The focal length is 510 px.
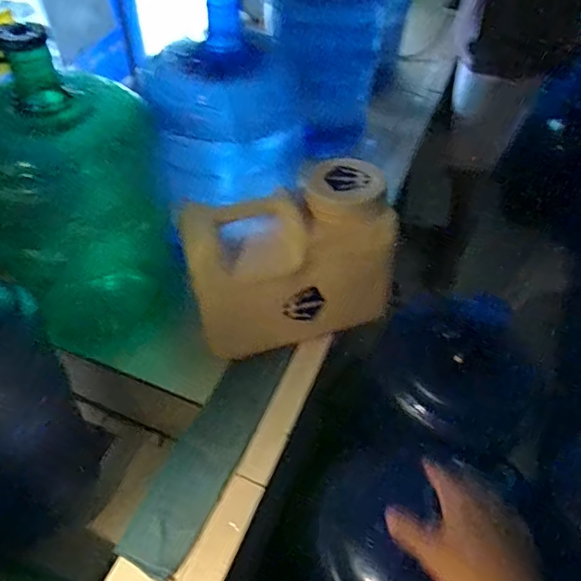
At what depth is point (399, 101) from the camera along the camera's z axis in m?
1.414

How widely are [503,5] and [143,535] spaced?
148.0 centimetres

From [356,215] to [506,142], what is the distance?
3.489 ft

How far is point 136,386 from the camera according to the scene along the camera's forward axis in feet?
3.065

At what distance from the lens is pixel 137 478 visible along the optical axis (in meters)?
0.942

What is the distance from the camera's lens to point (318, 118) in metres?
1.060

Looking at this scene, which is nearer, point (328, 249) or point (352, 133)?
point (328, 249)

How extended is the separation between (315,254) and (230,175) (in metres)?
0.221

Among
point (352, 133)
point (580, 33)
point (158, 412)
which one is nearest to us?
point (158, 412)

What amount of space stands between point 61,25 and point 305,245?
81.2 centimetres

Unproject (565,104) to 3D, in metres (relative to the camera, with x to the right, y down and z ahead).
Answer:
(1.061, -0.718, 1.977)

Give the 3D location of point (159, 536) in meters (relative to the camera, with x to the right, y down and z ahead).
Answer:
(-0.173, 0.325, 0.679)

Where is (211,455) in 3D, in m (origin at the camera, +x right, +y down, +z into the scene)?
(-0.116, 0.241, 0.749)

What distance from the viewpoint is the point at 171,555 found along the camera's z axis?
0.664m

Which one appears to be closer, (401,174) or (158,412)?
(158,412)

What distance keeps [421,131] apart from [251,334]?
0.868 m

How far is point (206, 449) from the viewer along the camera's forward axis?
2.472 feet

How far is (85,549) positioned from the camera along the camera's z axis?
35.40 inches

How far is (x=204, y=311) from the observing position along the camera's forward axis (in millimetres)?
779

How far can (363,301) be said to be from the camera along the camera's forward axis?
842 mm

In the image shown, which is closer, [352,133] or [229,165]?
[229,165]

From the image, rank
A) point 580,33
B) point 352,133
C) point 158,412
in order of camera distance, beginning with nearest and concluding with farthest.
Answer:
1. point 158,412
2. point 352,133
3. point 580,33

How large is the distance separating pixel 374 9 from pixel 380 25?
0.118 ft
